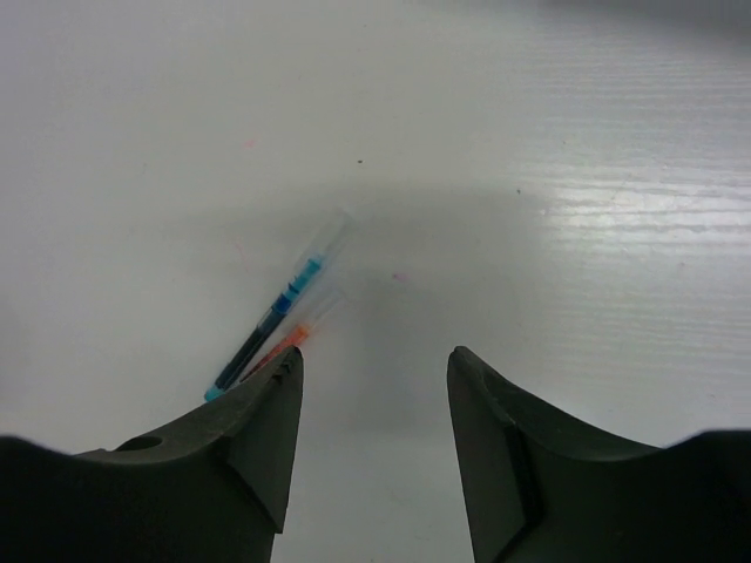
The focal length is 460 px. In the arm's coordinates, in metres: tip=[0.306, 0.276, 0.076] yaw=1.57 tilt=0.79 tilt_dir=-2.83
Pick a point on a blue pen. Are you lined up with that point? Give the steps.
Blue pen: at (330, 241)
Spot straight below the gripper: (428, 313)
Error right in the image: about -0.052 m
Error up in the image: about 0.037 m
Image right, in the arm's axes = (cos(yaw), sin(yaw)) = (cos(1.57), sin(1.57)) = (0.001, 1.000)
Image up, in the arm's axes = (-sin(yaw), cos(yaw)) = (-1.000, 0.001)
Move = error right * image right + error up * image up = -0.052 * (0.001, 1.000) + 0.037 * (-1.000, 0.001) = (-0.037, -0.052) m
Goal = tip + move = (0.306, 0.276) + (-0.037, -0.052) = (0.269, 0.224) m
Distance to move = sqrt((-0.037)^2 + (-0.052)^2) = 0.064 m
Lined up (within 0.02 m)? 0.064 >= 0.02, so no
